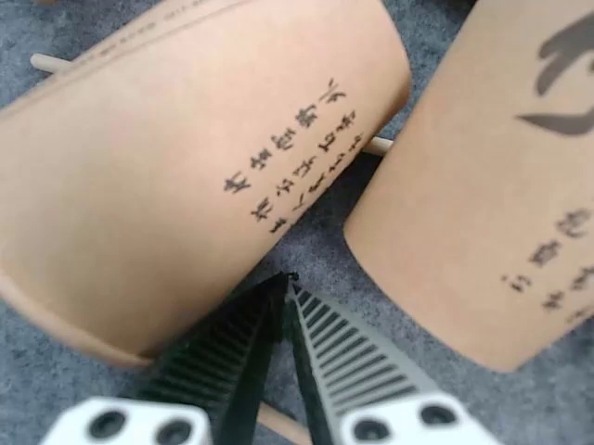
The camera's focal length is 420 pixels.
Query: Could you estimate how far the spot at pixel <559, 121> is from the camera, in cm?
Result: Around 6.4 cm.
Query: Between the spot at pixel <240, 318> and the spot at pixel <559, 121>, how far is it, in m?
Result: Around 0.077 m.
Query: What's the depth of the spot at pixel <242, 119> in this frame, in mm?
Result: Around 82 mm.
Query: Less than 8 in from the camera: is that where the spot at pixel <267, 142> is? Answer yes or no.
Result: Yes.
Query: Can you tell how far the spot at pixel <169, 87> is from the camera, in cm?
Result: Around 7.8 cm.
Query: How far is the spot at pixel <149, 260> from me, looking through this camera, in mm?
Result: Around 81 mm.
